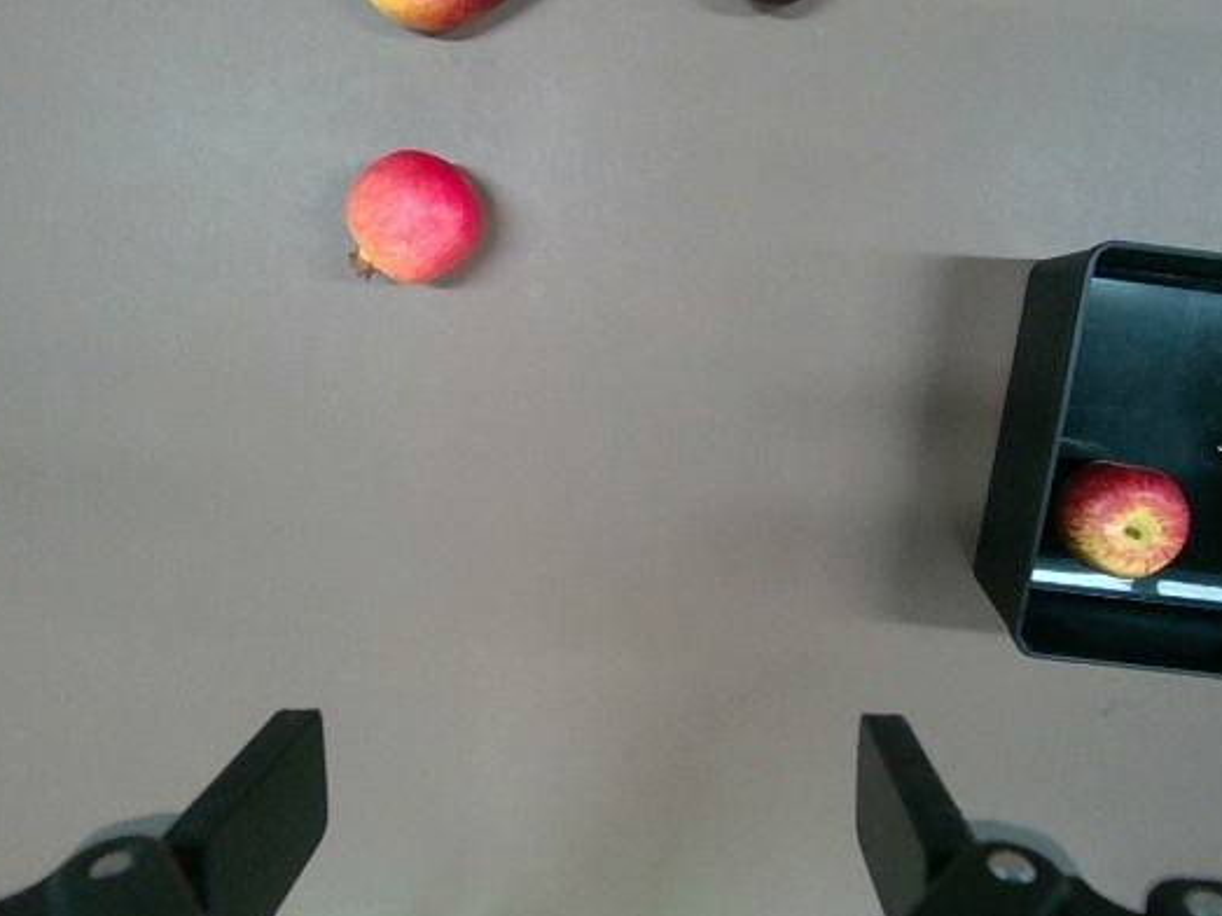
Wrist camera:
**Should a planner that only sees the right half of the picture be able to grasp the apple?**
yes

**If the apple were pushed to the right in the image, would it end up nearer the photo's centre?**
no

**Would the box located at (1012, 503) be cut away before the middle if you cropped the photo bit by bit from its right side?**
yes

